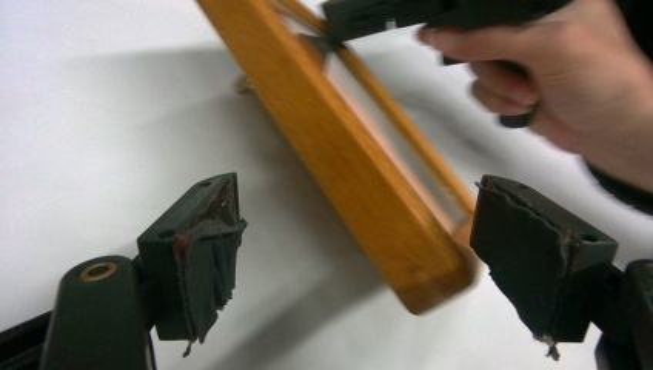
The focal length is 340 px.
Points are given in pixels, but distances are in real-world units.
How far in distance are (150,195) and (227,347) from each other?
74 mm

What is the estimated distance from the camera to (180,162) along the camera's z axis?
0.539ft

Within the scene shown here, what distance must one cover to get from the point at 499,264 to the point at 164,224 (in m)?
0.083

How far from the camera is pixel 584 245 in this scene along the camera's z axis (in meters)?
0.065

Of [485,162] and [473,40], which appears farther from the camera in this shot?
[485,162]

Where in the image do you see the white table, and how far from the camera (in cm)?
[99, 108], 16.6 cm

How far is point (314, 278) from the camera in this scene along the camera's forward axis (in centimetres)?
15.3

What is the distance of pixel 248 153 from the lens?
18.2 centimetres

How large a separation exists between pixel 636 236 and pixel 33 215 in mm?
391

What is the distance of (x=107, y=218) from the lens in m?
0.137

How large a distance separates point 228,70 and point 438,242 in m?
0.177

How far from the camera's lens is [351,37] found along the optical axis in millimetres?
193

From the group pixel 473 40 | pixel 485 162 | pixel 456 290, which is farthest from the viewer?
pixel 485 162

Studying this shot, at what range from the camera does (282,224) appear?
6.45 inches

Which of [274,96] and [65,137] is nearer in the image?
[274,96]

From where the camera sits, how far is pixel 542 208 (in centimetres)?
7.8

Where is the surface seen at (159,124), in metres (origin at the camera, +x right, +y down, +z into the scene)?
(-0.087, -0.032, 0.173)

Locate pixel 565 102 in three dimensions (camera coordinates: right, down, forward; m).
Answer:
(0.131, -0.045, 0.181)
